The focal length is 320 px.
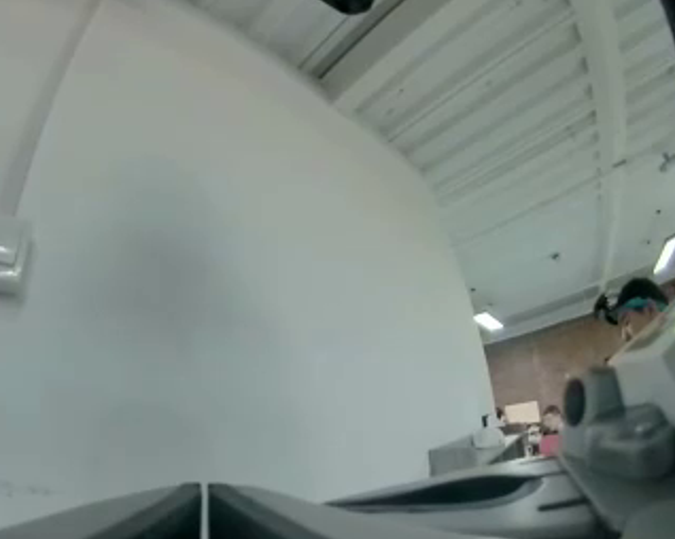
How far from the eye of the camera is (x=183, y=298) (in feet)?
1.383

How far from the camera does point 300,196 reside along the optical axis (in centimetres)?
80.9

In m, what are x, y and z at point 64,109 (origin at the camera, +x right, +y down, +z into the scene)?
(-0.407, -0.292, 0.380)

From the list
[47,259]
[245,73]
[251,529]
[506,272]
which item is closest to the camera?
[251,529]

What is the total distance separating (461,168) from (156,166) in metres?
2.108

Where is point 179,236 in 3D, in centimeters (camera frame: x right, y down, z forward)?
(-24.0, -5.9, 46.1)

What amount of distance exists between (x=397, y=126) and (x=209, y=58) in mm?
1222

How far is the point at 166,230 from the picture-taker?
0.446m

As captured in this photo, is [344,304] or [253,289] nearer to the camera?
[253,289]

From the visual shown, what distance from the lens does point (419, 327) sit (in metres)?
1.085

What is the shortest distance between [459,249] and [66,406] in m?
3.187

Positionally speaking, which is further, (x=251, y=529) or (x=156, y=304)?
(x=156, y=304)

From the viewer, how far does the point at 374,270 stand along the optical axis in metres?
0.971

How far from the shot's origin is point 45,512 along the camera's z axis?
167mm

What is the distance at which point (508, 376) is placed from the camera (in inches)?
196.42

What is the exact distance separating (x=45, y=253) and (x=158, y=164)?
267mm

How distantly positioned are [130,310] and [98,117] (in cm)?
35.7

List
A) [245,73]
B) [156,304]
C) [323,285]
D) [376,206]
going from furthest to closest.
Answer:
[376,206]
[245,73]
[323,285]
[156,304]

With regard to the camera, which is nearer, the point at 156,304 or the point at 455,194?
the point at 156,304

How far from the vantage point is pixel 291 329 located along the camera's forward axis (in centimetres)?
58.3

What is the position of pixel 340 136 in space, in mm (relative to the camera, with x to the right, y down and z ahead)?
(30, -504, 1255)

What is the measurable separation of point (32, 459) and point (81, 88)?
23.84 inches

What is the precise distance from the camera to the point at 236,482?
0.364m
